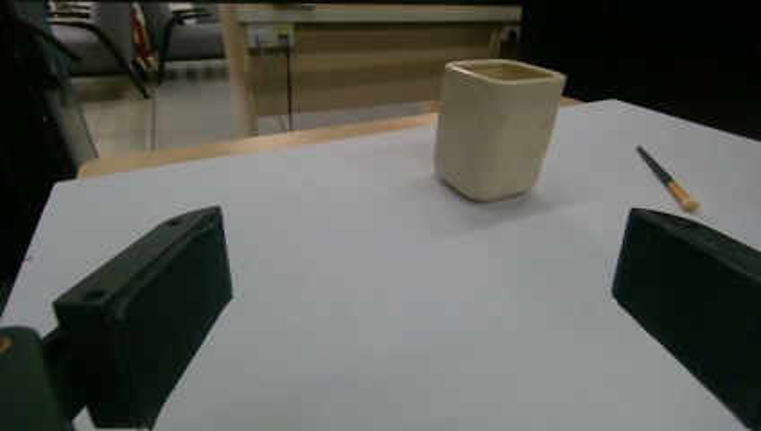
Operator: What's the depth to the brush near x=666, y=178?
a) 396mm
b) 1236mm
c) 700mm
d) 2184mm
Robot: a
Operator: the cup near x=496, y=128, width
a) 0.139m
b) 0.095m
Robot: b
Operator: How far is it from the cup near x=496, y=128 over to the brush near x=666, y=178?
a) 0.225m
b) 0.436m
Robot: a
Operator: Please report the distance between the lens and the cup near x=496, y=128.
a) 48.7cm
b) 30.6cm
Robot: b
